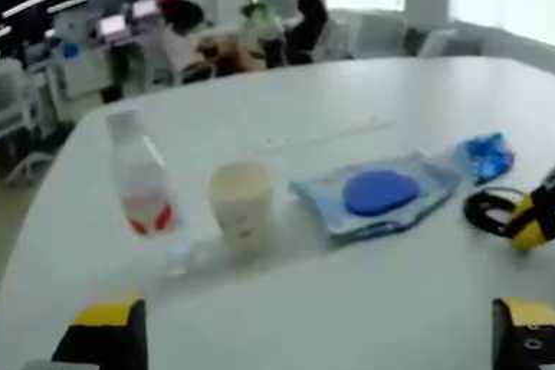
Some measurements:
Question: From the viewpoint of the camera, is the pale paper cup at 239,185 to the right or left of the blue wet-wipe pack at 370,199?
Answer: Left

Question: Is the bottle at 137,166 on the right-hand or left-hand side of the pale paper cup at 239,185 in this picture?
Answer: Left

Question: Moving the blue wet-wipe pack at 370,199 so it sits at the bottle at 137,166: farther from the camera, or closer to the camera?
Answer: Closer

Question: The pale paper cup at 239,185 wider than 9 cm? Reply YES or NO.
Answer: NO

